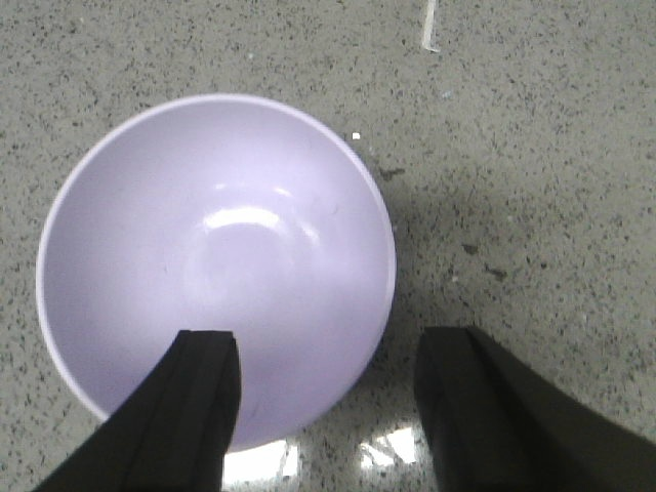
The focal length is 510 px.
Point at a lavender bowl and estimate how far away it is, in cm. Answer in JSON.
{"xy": [214, 255], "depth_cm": 24.1}
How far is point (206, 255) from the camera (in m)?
0.242
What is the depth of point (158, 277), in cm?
23.5
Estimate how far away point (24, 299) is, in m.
0.246
